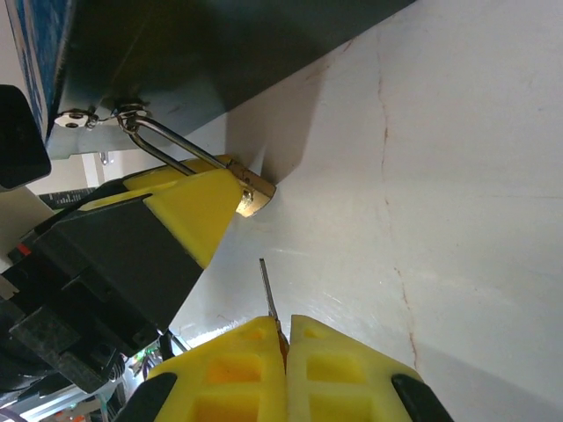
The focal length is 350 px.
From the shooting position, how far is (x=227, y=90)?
0.15 metres

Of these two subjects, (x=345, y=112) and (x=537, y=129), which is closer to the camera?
(x=537, y=129)

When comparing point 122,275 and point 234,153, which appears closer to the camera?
point 122,275

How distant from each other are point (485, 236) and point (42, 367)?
193 mm

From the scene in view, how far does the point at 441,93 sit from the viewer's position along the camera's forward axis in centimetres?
9.8

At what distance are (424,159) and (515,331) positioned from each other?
54 mm

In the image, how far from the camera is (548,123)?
0.261 ft

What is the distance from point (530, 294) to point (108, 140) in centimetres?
20.1

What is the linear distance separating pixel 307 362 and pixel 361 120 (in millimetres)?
85

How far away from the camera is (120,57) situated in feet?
0.31

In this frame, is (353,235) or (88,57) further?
(353,235)

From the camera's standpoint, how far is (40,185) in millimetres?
638

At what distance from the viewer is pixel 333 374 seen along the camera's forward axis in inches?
2.87

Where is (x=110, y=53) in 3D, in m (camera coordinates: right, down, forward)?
(-0.044, -0.041, 0.090)

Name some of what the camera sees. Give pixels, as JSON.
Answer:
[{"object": "key", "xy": [266, 285]}]

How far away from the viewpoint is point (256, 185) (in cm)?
16.7

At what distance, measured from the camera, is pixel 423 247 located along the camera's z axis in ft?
0.37

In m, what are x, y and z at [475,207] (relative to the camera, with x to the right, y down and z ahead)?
(0.055, 0.000, 0.096)
